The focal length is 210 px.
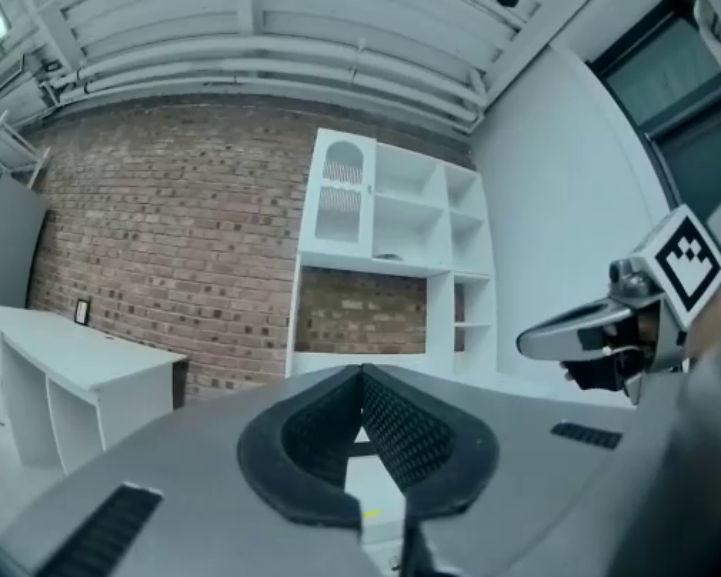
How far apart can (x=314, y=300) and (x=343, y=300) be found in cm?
15.4

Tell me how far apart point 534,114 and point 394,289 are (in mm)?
1605

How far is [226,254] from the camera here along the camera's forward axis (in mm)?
1039

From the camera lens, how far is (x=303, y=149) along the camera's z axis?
3.956ft

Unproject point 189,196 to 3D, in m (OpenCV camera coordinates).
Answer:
(-1.008, -0.516, 0.996)

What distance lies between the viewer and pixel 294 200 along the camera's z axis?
1.16 m

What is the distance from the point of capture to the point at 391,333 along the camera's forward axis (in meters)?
1.23

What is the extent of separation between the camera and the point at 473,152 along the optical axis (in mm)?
1589

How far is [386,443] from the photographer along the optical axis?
0.289 feet

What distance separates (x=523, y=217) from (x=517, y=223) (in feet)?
0.19

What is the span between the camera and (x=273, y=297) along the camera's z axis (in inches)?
42.78

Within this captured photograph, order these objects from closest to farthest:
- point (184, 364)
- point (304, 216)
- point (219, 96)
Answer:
point (304, 216) < point (184, 364) < point (219, 96)

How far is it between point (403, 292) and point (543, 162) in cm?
127.7

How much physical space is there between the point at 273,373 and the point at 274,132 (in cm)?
148.8

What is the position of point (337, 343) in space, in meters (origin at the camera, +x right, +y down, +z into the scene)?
(-0.122, 0.296, 1.145)

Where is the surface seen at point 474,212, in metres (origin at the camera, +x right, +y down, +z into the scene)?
(0.721, -0.470, 1.204)

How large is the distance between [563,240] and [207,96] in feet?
8.62

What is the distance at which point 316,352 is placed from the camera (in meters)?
1.11

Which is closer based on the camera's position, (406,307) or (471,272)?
(471,272)

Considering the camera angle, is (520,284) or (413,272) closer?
(413,272)

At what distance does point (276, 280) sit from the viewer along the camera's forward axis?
1099 millimetres

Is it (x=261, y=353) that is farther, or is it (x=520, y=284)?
(x=520, y=284)

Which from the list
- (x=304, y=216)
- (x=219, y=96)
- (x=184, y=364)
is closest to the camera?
(x=304, y=216)
